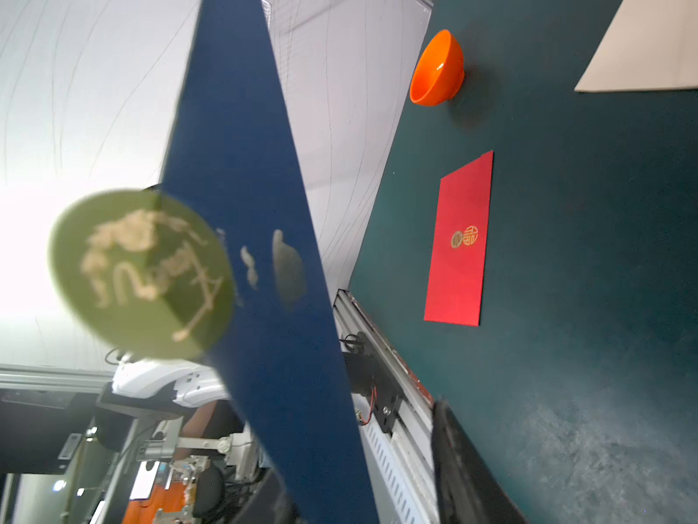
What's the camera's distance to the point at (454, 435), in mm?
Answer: 75 mm
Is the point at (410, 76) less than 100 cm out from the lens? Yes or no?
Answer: yes
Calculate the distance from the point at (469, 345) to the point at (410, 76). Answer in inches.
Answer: 24.9 in
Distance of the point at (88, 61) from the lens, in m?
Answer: 0.549 m
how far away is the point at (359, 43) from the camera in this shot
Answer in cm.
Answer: 66.2 cm
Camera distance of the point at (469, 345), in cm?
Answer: 33.9 cm
